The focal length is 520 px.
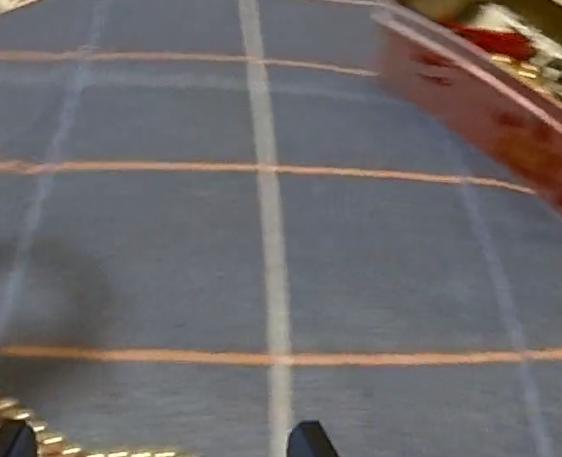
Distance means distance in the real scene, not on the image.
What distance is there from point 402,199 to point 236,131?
7.8cm

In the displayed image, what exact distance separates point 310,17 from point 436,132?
4.73 inches

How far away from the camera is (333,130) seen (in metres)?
0.24

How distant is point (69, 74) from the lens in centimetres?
24.5

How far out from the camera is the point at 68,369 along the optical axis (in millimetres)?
143

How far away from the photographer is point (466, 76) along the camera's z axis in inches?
9.26

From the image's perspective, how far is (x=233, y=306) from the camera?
16.7cm

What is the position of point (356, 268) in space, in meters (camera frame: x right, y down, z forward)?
(0.027, 0.014, 0.186)

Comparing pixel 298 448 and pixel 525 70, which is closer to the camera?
pixel 298 448

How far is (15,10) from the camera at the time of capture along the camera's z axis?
289 mm

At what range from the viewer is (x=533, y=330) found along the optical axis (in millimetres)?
179

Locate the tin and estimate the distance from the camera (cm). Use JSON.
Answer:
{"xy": [544, 145], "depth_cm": 22.0}

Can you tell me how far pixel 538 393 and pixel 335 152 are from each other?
12.9 cm

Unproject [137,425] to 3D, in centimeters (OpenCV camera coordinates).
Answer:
(-3.9, 5.5, 13.5)

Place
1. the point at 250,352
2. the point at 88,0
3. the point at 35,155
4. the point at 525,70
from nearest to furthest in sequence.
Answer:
the point at 250,352 → the point at 35,155 → the point at 525,70 → the point at 88,0

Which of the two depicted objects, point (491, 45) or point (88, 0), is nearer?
point (491, 45)

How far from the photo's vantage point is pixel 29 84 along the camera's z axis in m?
0.24

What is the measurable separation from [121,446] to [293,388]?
0.05 m
